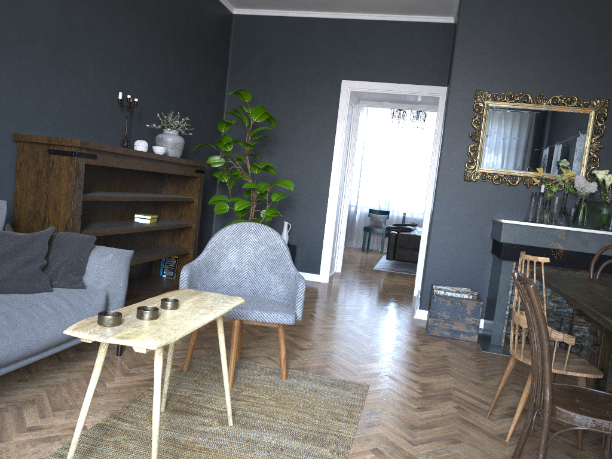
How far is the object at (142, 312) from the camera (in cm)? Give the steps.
Edge pixels: (97, 322), (178, 304)
Actual span ≈ 27.9 cm
Span in the image = √((178 − 97)² + (322 − 304)²) = 83 px
Focal length ≈ 530 px
Depth = focal length × actual span / span in the image = 530 × 27.9 / 83 = 178.2 cm
